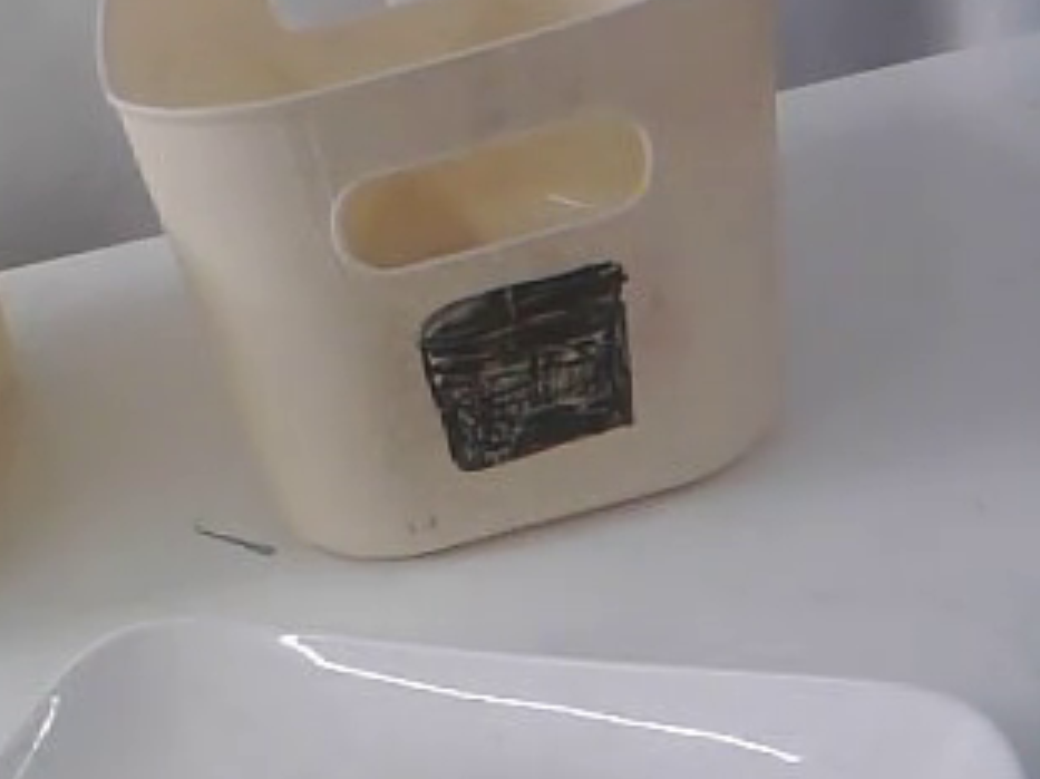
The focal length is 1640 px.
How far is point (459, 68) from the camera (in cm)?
33.8
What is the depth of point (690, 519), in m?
0.405
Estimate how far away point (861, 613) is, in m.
0.359
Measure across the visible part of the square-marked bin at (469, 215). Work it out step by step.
Physical size ~ 13.7 cm
Edges: (184, 265), (775, 104)
Size in the image = sqrt((775 - 184)**2 + (265 - 104)**2) = 613 px
